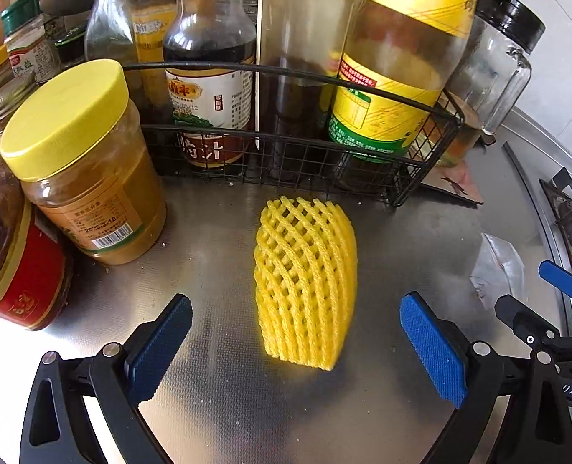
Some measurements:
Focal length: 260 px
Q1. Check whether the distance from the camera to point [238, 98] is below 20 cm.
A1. yes

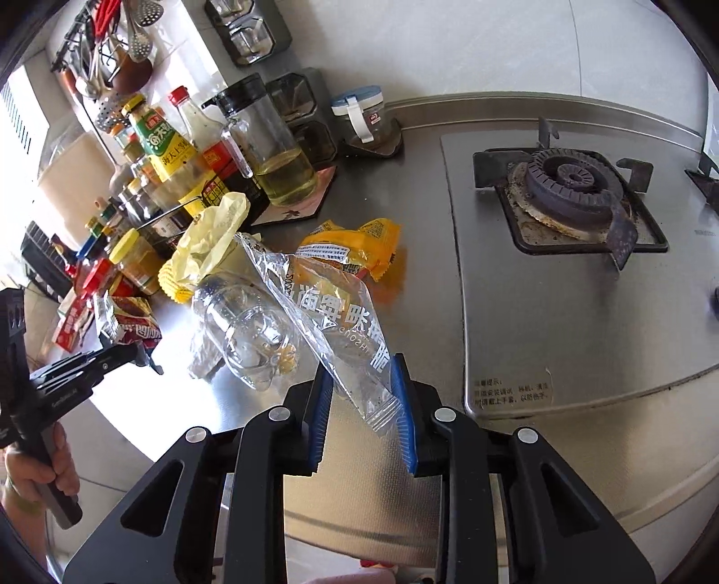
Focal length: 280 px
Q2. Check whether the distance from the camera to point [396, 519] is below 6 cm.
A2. no

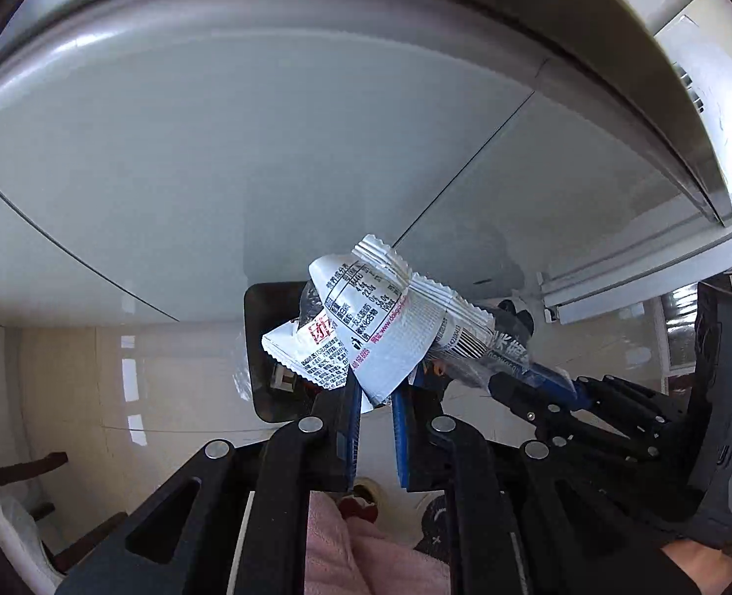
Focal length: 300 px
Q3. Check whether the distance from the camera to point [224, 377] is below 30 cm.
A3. no

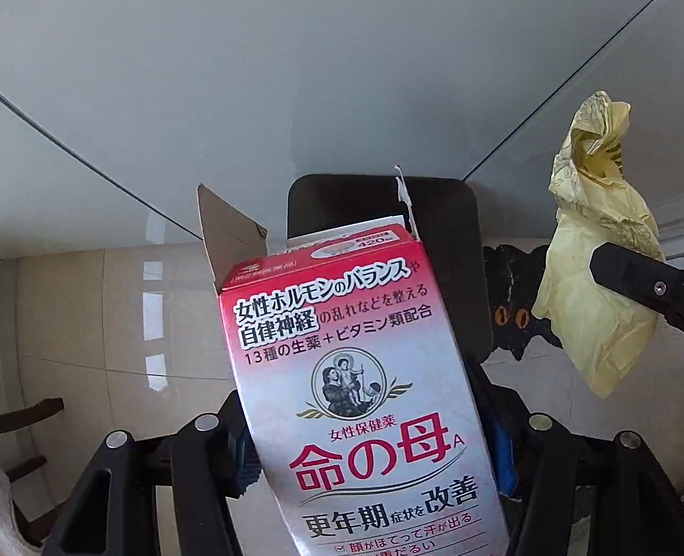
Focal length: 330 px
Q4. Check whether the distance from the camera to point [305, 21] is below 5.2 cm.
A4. no

